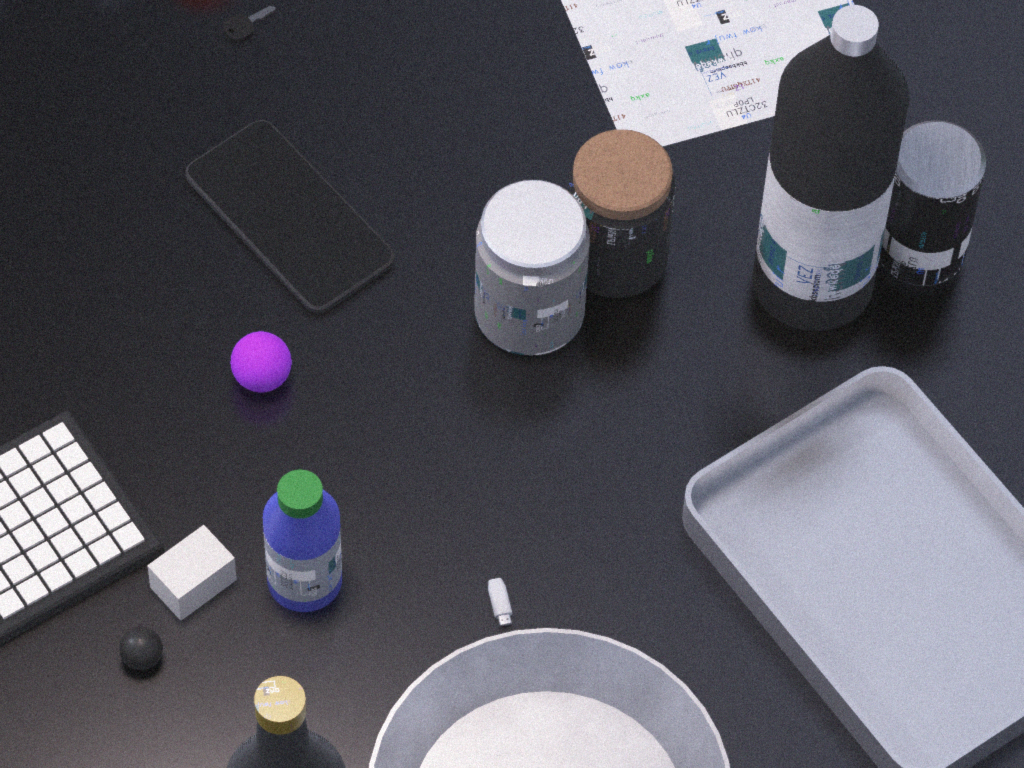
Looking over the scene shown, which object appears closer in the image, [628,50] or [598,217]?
[598,217]

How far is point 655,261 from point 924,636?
0.335 meters

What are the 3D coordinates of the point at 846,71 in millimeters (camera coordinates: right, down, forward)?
(220, -206, 2496)

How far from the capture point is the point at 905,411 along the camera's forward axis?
2.687m

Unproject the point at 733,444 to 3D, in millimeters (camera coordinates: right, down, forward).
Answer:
(156, 43, 2674)

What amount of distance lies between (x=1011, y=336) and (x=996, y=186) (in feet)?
0.426

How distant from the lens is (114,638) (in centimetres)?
258.5

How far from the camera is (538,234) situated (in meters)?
2.620

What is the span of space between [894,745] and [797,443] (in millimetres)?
241

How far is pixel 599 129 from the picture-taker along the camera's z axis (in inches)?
110.64

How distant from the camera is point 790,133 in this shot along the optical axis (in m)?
2.544

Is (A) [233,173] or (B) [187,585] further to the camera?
(A) [233,173]

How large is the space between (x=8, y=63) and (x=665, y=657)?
2.252ft

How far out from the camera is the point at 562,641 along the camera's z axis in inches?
100.26

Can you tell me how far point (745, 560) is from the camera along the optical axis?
2623mm

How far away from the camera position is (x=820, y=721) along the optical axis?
256.4 centimetres
